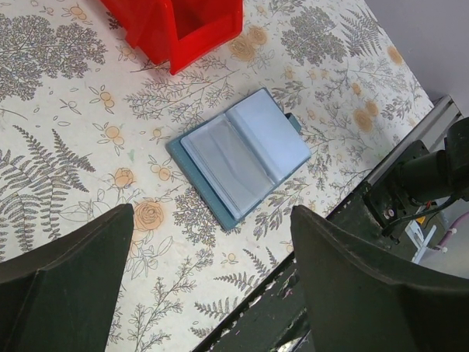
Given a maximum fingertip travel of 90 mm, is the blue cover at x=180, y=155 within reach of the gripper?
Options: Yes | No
No
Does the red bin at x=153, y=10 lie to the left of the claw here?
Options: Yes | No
Yes
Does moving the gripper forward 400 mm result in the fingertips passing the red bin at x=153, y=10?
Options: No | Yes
Yes
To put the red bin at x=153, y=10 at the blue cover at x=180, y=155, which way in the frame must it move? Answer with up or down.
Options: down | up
down
